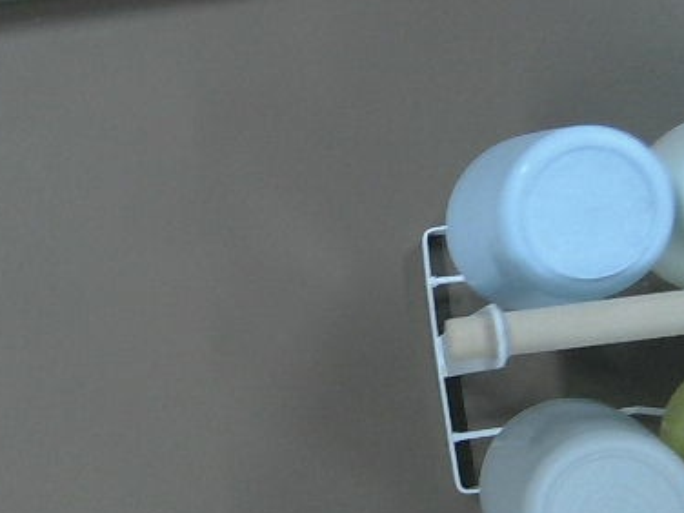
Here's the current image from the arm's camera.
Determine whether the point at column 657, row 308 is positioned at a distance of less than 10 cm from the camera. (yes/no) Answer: No
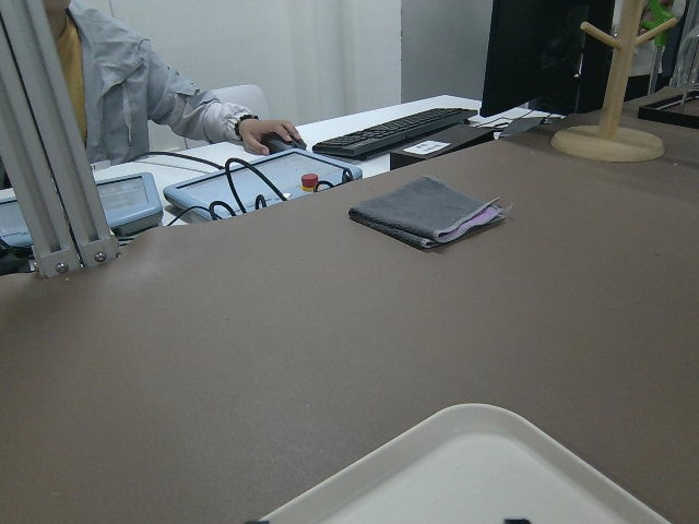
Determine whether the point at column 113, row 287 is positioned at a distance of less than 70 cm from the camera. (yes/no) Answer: Yes
